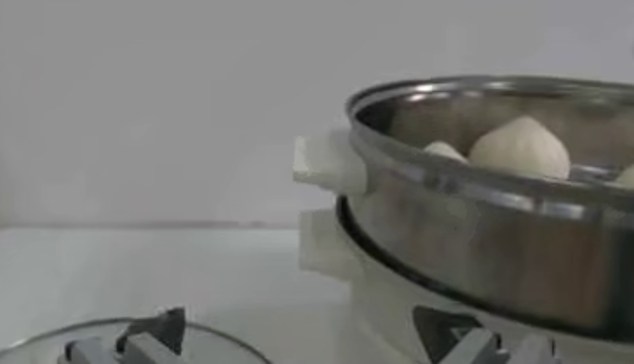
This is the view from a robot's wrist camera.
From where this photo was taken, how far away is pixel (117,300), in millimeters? 550 mm.
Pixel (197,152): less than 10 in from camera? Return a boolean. False
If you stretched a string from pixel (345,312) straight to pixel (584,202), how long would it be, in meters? 0.332 m.
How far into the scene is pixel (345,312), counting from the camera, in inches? 21.7 in.
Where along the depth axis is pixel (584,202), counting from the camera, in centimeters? 25.4 cm.
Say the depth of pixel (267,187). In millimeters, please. 709 mm.
